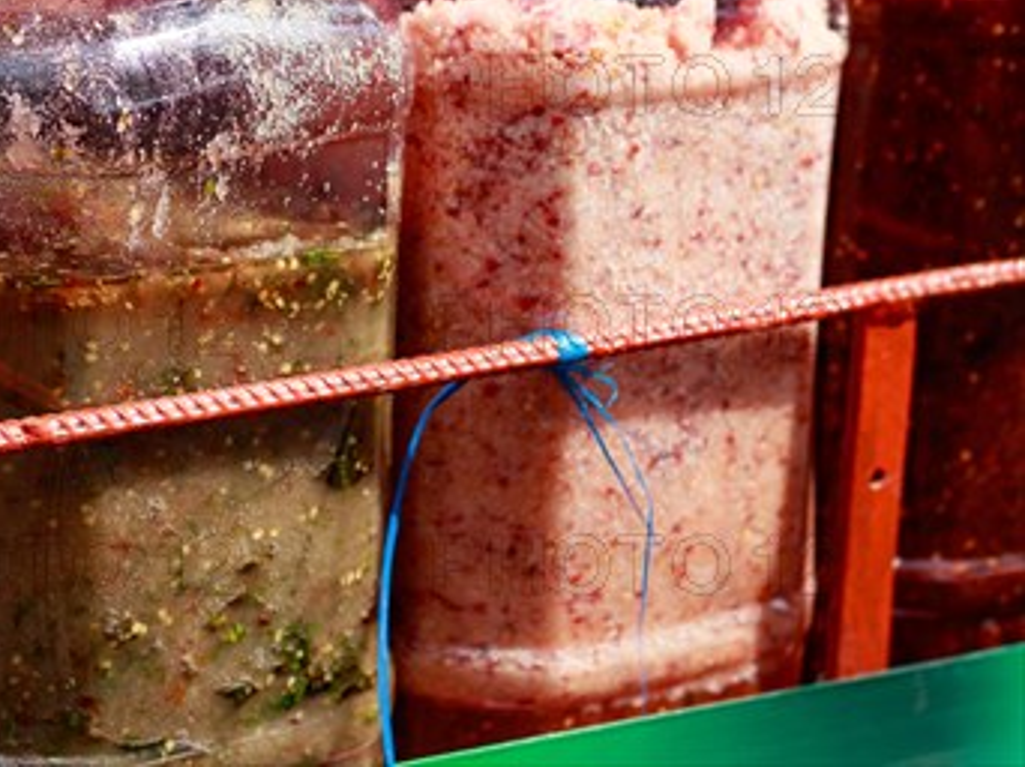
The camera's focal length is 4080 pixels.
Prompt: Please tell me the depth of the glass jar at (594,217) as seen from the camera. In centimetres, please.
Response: 108.0 centimetres, roughly.

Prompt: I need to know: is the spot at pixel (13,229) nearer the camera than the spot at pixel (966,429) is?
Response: Yes

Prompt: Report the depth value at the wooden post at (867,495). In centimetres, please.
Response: Around 113.1 centimetres.

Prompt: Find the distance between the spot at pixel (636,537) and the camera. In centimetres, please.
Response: 111.2 centimetres from the camera.

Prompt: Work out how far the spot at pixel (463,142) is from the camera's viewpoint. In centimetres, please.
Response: Approximately 108.0 centimetres.

